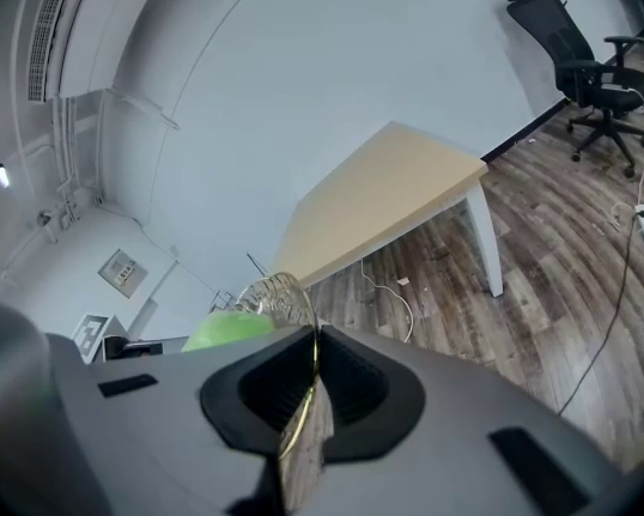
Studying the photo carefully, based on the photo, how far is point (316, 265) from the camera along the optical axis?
2.032 feet

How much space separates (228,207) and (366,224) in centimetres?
157.9

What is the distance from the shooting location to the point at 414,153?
0.549 meters

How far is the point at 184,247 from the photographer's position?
7.033 ft

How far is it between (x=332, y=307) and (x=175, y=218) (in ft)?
6.814

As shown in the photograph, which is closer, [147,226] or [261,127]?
[261,127]

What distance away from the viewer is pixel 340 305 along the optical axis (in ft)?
4.850

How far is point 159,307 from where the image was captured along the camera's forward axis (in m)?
1.903

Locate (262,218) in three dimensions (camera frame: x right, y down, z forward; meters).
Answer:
(-0.581, -0.383, 1.685)

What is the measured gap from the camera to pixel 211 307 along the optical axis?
239.7 cm

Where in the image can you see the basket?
(275, 293)

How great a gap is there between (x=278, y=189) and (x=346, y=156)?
633mm

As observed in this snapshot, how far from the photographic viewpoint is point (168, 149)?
46.46 inches

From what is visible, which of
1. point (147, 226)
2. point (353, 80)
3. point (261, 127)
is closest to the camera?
point (353, 80)

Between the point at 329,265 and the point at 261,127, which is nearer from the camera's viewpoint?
the point at 329,265

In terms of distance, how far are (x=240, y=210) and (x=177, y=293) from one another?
165.3 centimetres

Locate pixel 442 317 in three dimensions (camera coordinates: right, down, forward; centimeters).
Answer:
(63.8, 32.7, 85.4)

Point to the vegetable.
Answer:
(224,329)

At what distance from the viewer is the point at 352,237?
555mm
